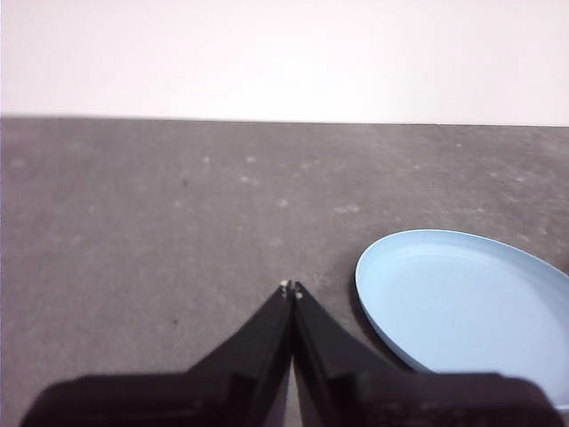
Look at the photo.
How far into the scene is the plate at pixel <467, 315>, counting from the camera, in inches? It's 13.2 inches away.
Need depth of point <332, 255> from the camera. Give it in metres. Maybe 0.403 metres.
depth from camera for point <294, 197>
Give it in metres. 0.508 metres from the camera.
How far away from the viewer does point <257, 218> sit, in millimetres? Maybe 454 millimetres.
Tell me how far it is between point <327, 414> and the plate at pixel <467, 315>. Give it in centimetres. Approximately 29.9 centimetres.
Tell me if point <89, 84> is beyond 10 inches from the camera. yes
